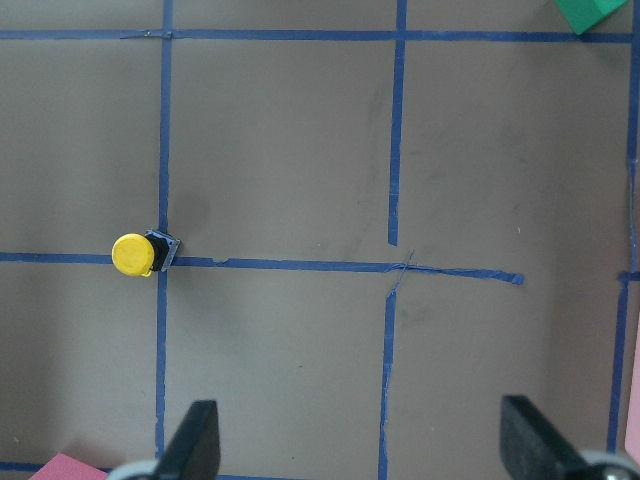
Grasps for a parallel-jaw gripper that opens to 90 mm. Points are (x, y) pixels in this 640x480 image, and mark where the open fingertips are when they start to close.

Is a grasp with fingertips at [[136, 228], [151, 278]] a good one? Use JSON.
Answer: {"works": true}

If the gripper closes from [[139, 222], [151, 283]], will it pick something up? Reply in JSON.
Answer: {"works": true}

